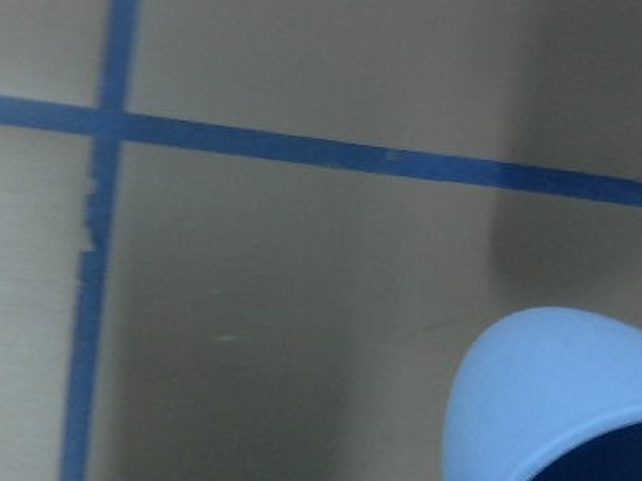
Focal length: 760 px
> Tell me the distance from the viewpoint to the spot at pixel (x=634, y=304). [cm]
28.5 cm, roughly.
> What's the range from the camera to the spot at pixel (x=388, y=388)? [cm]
About 28.7 cm from the camera.
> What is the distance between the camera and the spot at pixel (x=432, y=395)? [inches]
Close to 11.3 in.
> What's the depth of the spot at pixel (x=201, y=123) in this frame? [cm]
The camera is 27.0 cm from the spot at pixel (x=201, y=123).
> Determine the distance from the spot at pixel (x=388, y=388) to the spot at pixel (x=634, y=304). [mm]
My estimate is 102 mm.
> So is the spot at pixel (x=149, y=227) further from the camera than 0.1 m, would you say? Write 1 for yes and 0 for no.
1
